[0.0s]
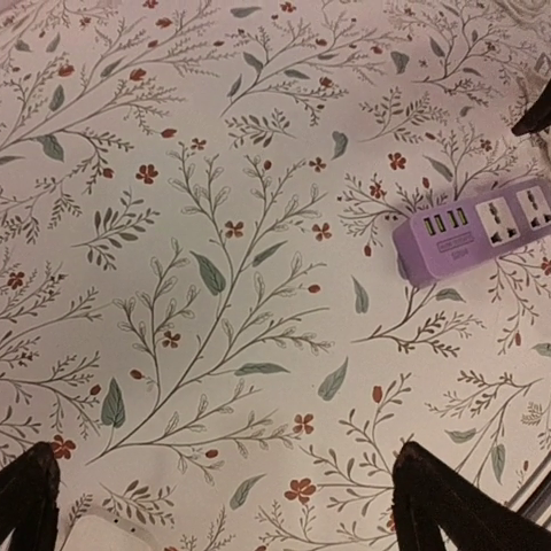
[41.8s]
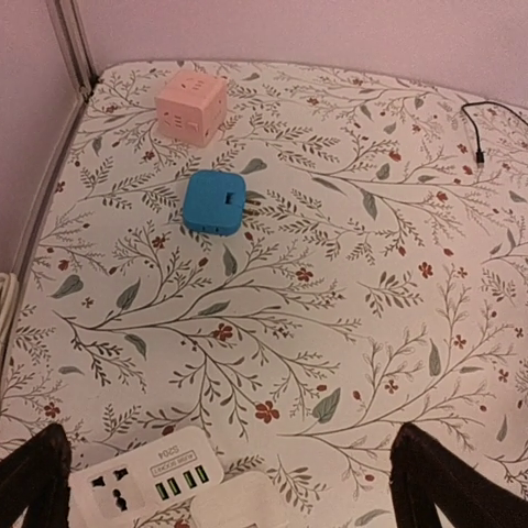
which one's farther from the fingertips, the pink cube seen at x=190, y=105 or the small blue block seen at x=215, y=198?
the pink cube

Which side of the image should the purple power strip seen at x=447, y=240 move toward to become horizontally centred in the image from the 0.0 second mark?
left

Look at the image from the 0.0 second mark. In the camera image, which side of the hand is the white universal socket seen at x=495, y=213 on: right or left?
right

